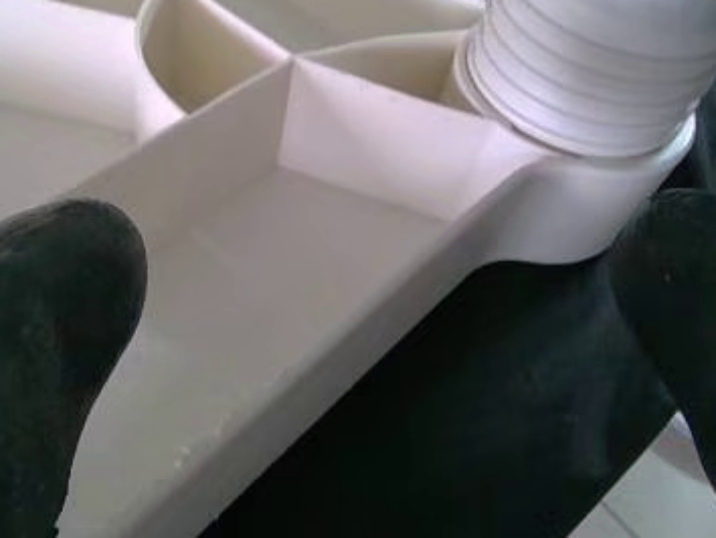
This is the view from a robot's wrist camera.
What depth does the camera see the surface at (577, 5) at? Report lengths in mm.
about 177 millimetres
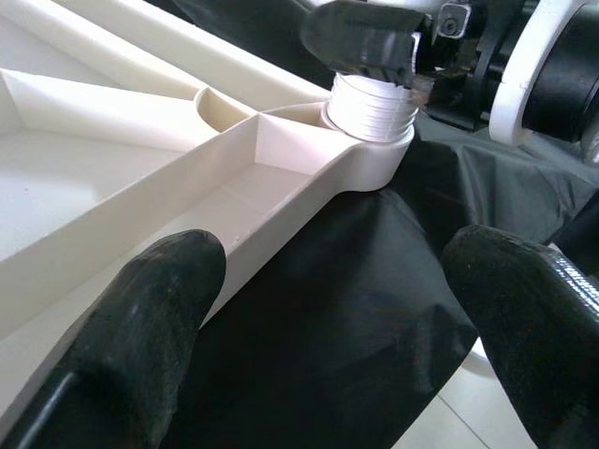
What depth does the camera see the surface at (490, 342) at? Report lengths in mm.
about 80 millimetres
